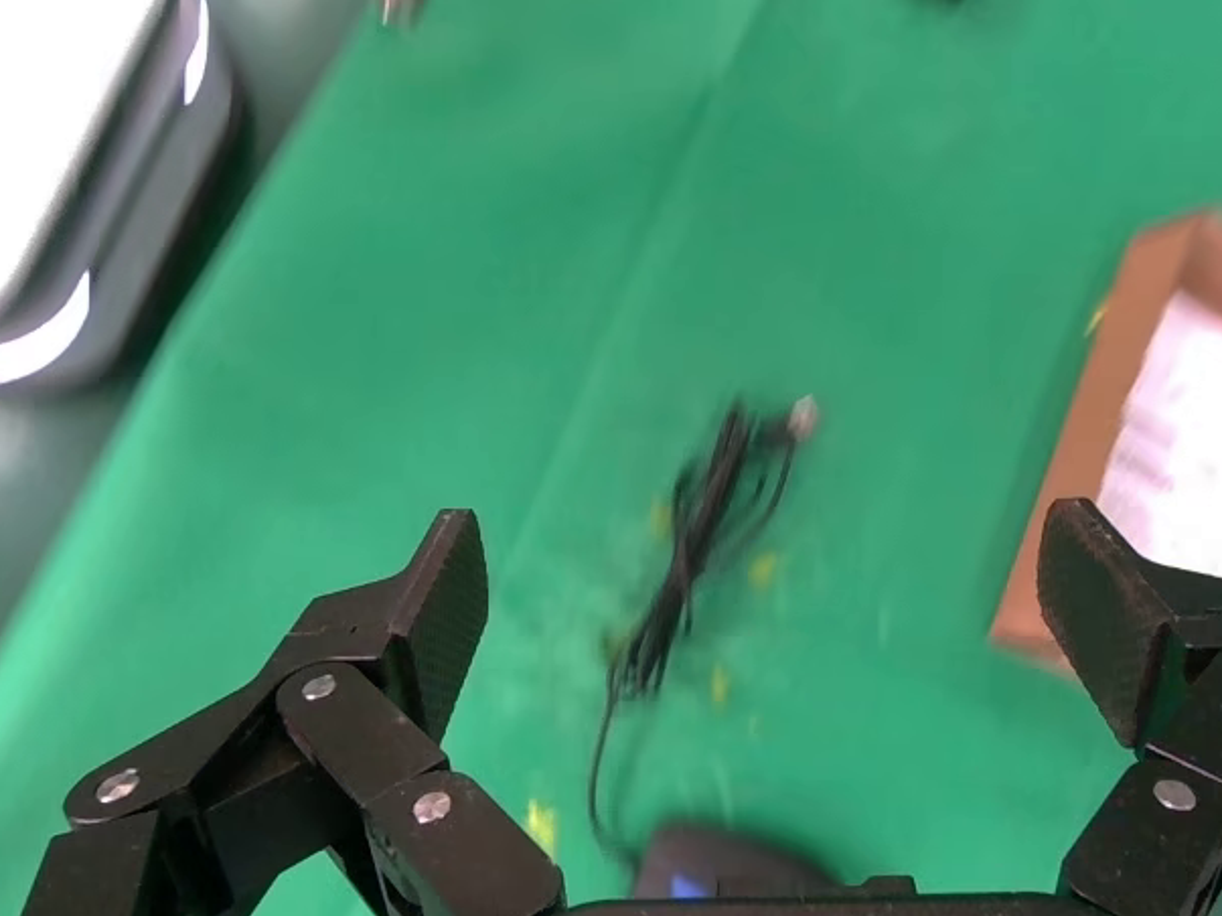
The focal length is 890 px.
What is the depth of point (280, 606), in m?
0.35
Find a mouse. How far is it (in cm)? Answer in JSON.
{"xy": [732, 864], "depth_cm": 40.6}
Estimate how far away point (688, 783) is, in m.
0.41
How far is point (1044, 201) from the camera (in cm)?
47.3
